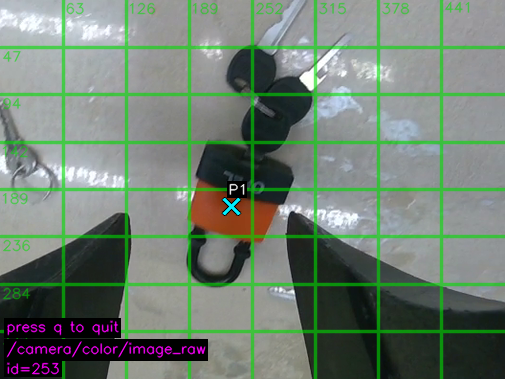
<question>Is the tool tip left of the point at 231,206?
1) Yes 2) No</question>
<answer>1</answer>
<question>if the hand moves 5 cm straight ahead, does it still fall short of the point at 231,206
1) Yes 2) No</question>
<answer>2</answer>
